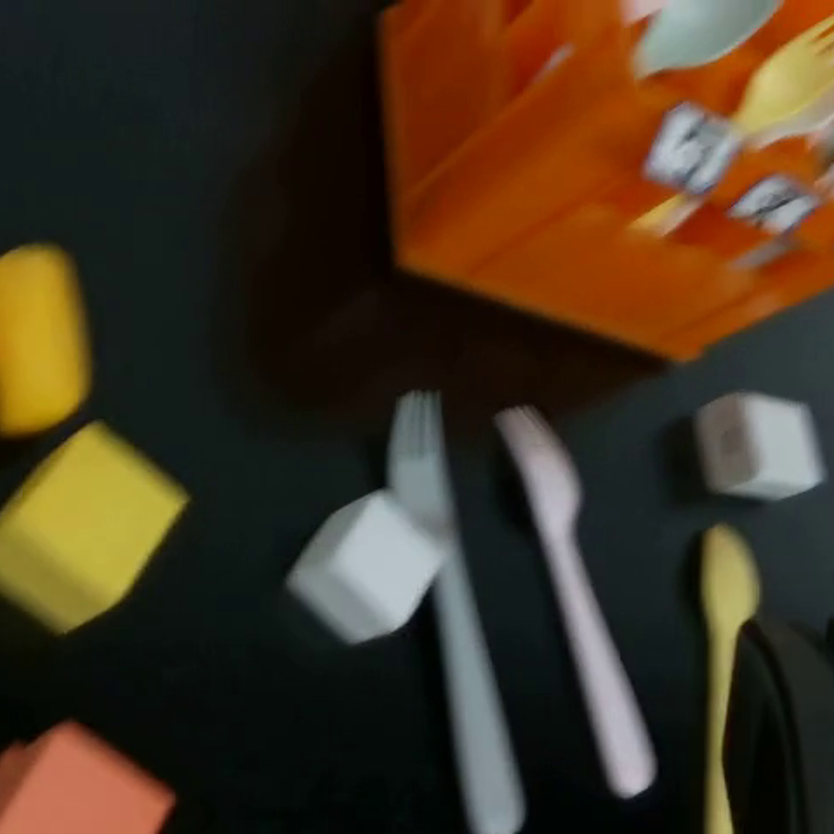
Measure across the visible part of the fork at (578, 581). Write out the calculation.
Actual size ≈ 16.9 cm
Edges: (524, 407), (642, 789)
Size in pixels = sqrt((642 - 524)^2 + (789 - 407)^2) = 400 px
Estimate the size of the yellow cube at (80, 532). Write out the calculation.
Actual size ≈ 5.4 cm
Edges: (21, 605), (142, 457)
Size in pixels = sqrt((142 - 21)^2 + (605 - 457)^2) = 191 px
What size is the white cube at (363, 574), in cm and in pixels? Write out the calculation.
Actual size ≈ 4.7 cm
Edges: (321, 619), (413, 522)
Size in pixels = sqrt((413 - 321)^2 + (619 - 522)^2) = 134 px
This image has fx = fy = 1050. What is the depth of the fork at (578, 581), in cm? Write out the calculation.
Distance from the camera = focal length * actual size / size in pixels = 1050 * 16.9 / 400 = 44.4 cm
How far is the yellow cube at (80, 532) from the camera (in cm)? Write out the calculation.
Distance from the camera = focal length * actual size / size in pixels = 1050 * 5.4 / 191 = 29.7 cm
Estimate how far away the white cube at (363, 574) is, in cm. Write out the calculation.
Distance from the camera = focal length * actual size / size in pixels = 1050 * 4.7 / 134 = 36.8 cm
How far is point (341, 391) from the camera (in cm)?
41.0
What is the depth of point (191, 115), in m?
0.41
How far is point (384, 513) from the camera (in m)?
0.37
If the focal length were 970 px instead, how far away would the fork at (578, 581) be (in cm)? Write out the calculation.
Distance from the camera = focal length * actual size / size in pixels = 970 * 16.9 / 400 = 41.0 cm
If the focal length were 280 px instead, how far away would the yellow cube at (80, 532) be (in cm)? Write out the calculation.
Distance from the camera = focal length * actual size / size in pixels = 280 * 5.4 / 191 = 7.9 cm
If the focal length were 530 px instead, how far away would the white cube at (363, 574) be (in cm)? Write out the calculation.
Distance from the camera = focal length * actual size / size in pixels = 530 * 4.7 / 134 = 18.6 cm
